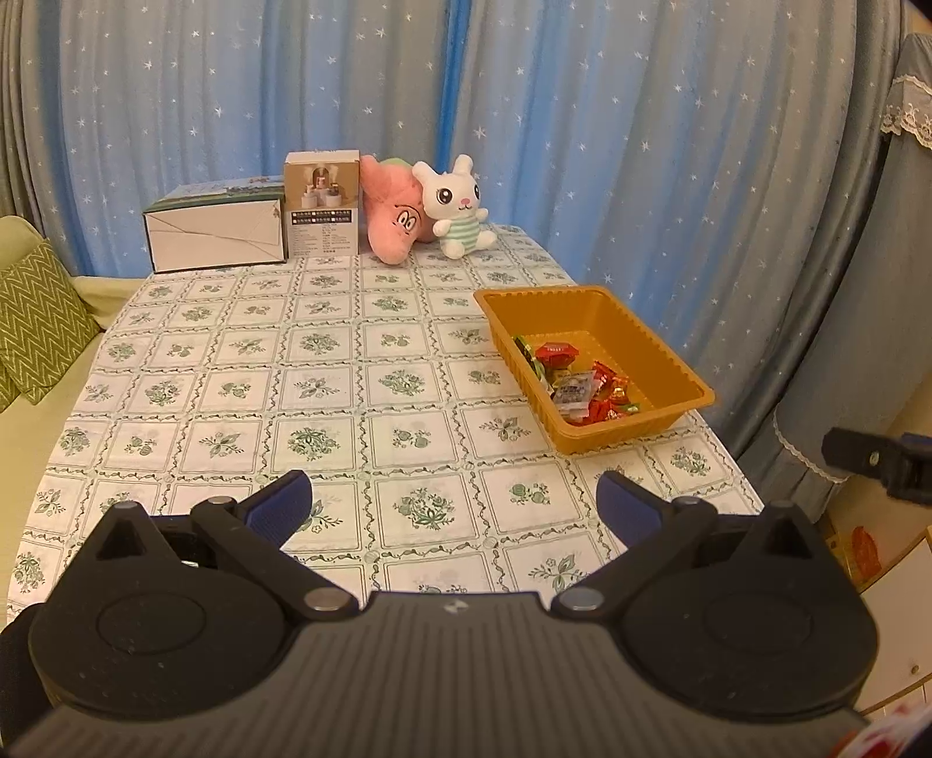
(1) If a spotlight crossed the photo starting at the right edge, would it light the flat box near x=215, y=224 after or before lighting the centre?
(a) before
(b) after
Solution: b
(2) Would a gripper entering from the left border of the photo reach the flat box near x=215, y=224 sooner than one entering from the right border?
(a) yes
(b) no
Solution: a
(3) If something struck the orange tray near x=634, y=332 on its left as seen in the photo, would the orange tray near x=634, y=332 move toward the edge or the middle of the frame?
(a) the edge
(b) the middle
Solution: a
